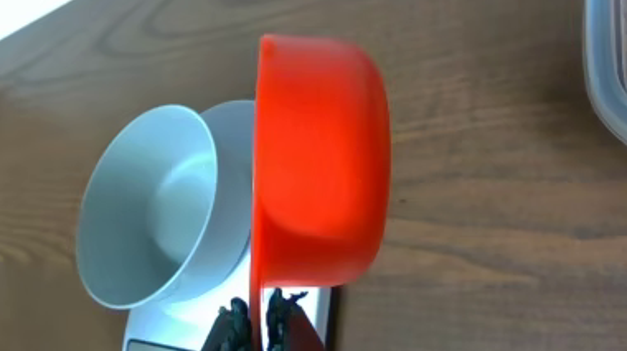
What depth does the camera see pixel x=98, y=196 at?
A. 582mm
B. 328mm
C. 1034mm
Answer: B
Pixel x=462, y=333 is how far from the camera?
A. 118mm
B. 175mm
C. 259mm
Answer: C
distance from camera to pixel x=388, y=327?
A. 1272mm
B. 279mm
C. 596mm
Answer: B
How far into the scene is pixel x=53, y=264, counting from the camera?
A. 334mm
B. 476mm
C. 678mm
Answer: B
